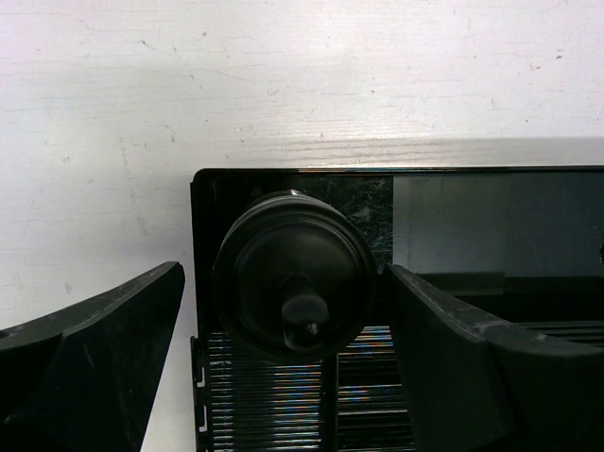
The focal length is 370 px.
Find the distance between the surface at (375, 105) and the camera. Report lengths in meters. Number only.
0.240
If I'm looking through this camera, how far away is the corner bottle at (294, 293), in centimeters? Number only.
11.5
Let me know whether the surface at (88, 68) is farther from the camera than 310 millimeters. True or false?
False
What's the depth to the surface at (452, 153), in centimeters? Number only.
24.8
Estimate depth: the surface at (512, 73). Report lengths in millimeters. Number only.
245
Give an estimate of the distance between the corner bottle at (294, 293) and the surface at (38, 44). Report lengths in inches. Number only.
9.0
